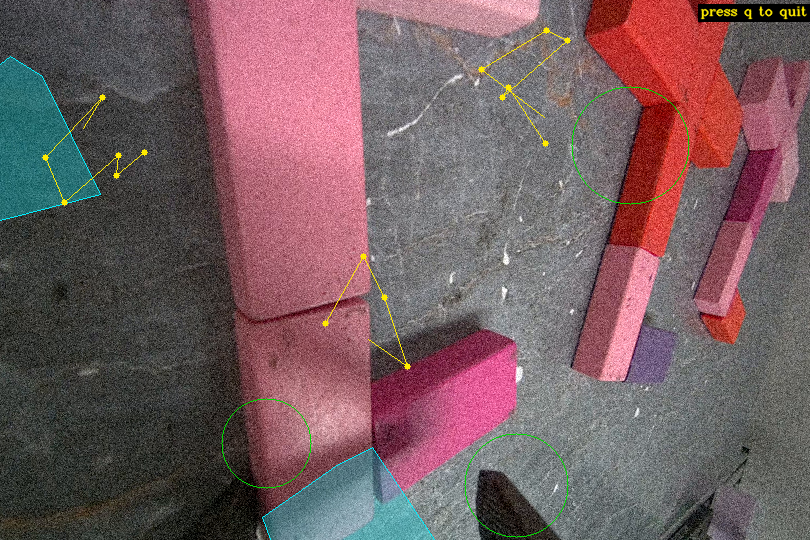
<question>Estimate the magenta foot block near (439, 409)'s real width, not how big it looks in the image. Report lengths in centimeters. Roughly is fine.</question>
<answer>3</answer>
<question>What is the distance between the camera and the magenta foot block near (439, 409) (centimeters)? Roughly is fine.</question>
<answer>11</answer>
